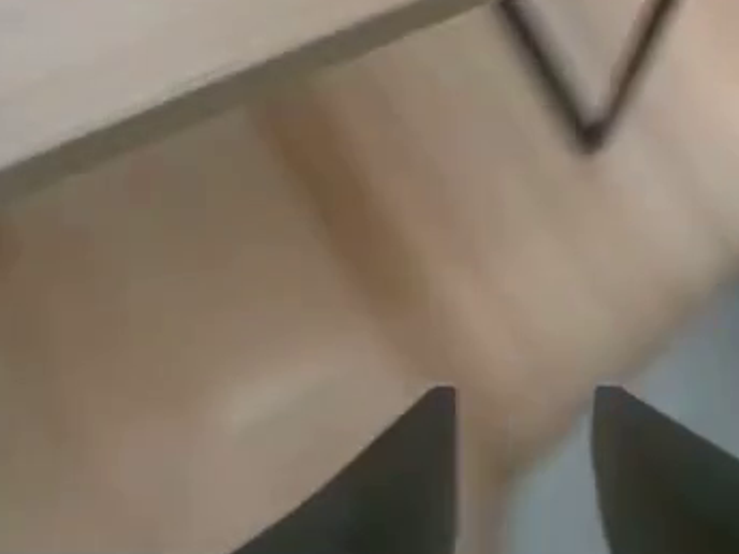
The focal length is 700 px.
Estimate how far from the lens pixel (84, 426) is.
0.277 metres
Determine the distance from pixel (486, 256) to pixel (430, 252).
0.023 metres
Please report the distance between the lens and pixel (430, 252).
0.282 metres
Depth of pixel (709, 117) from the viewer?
0.286 metres
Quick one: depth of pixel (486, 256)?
0.279 metres
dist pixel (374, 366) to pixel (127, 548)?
0.111 metres
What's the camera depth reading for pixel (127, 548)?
0.264 metres
